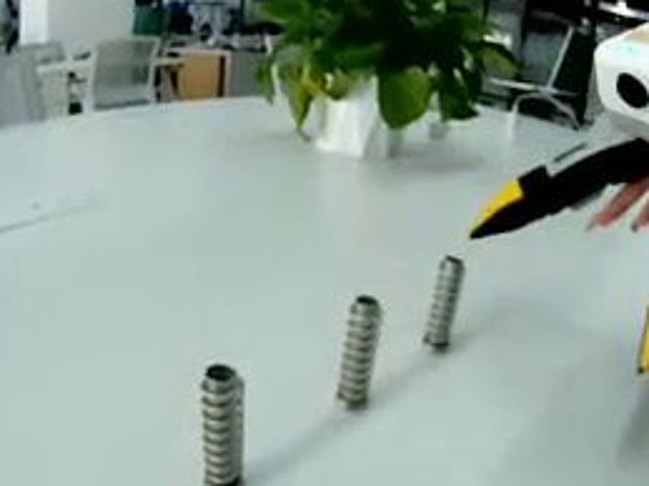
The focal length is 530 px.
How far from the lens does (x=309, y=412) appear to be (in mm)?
245

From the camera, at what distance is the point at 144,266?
377 millimetres

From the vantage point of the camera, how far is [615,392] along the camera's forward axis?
0.921ft

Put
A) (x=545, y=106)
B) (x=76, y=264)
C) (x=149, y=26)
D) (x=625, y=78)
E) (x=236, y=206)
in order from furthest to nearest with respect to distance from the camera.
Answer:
1. (x=149, y=26)
2. (x=545, y=106)
3. (x=236, y=206)
4. (x=76, y=264)
5. (x=625, y=78)

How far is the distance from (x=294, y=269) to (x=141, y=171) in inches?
12.51

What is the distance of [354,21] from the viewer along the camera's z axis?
672 mm

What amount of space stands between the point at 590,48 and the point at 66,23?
14.590ft

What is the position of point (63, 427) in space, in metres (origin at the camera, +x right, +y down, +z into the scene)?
(-0.121, 0.082, 0.213)

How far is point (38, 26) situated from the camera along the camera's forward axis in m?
4.241

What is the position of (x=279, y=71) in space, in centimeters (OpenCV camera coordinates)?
(-6.9, -27.0, 80.2)

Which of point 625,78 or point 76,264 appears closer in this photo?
point 625,78

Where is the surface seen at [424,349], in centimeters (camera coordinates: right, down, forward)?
(6.0, 6.2, 30.7)

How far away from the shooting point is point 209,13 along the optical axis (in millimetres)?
5765

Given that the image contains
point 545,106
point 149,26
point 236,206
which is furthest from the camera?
point 149,26

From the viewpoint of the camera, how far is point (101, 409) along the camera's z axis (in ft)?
0.751

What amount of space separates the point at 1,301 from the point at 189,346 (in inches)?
5.73

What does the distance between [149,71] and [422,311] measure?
10.574 feet

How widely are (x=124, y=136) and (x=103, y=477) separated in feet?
2.389

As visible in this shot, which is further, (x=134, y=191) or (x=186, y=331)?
(x=134, y=191)

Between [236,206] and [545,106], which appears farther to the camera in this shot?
[545,106]

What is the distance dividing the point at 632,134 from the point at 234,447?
11.10 inches

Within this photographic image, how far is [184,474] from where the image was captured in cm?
19.8

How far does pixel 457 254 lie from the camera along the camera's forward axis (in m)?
0.456
